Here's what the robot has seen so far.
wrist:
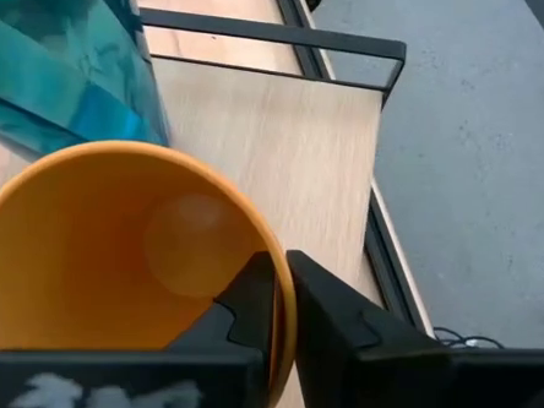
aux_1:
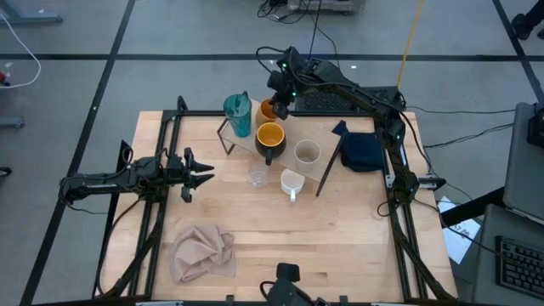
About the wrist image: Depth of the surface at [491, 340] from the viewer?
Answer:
105.4 cm
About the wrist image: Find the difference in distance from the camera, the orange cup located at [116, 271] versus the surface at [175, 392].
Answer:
11.0 cm
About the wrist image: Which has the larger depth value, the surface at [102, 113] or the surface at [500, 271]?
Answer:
the surface at [500, 271]
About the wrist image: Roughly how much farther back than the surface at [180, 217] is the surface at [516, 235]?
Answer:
105.6 cm
